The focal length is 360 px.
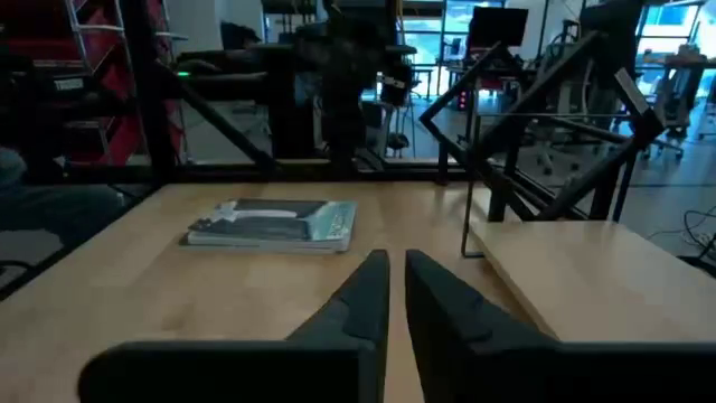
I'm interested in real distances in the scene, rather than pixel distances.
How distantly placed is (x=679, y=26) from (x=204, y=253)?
19.971 feet

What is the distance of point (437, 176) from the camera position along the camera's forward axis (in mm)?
780

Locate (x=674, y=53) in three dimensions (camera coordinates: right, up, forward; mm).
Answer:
(3911, 1880, 4491)

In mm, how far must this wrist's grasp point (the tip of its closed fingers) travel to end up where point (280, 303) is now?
306

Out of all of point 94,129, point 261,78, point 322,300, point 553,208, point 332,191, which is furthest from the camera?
point 94,129

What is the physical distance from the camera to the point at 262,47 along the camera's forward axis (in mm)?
1049

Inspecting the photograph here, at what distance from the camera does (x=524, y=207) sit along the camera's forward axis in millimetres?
470

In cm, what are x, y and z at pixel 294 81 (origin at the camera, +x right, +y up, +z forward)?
(-19.6, 36.6, 108.2)

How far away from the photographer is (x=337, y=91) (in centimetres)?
65.7

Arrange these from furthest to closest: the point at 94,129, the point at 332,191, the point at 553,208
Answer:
the point at 94,129 > the point at 332,191 > the point at 553,208

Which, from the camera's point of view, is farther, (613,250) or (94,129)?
(94,129)

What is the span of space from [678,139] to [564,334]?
6058 millimetres

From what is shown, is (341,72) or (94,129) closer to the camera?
(341,72)

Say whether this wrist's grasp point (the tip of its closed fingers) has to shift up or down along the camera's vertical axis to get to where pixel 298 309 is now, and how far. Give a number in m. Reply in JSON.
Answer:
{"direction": "down", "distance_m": 0.091}

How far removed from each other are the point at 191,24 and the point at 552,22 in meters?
4.343

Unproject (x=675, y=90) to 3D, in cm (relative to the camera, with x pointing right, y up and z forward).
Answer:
(402.4, 145.5, 460.0)

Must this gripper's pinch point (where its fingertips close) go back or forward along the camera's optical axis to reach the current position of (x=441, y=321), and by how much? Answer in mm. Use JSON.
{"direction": "back", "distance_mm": 41}

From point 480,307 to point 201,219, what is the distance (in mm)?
544

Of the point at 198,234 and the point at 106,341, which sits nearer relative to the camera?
the point at 106,341

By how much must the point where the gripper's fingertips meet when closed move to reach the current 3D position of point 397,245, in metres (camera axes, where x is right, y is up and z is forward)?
(0.041, -0.040, 0.400)

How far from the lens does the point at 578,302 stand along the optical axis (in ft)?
1.012

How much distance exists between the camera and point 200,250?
19.63 inches

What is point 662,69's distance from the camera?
4.566 metres

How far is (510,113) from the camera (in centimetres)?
44.0

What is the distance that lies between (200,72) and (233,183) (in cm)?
51.2

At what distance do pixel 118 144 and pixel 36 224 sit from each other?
274.9 centimetres

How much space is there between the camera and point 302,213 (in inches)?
21.97
